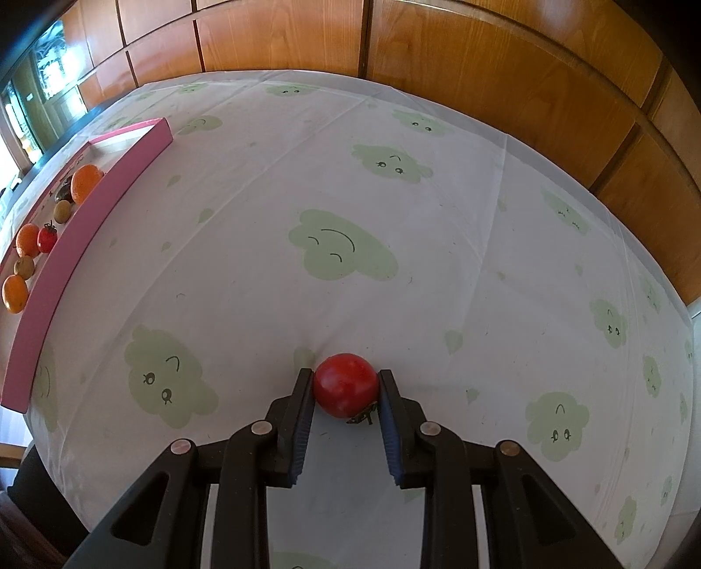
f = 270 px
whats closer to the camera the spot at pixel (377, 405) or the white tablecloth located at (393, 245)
Pretty sure it's the spot at pixel (377, 405).
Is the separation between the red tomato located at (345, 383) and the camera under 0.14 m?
yes
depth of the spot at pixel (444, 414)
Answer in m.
That's 0.119 m.
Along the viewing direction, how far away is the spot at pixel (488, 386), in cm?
12.5 cm from the camera.
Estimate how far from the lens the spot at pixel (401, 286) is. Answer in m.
The depth is 0.147 m.
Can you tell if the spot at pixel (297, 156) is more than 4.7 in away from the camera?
yes
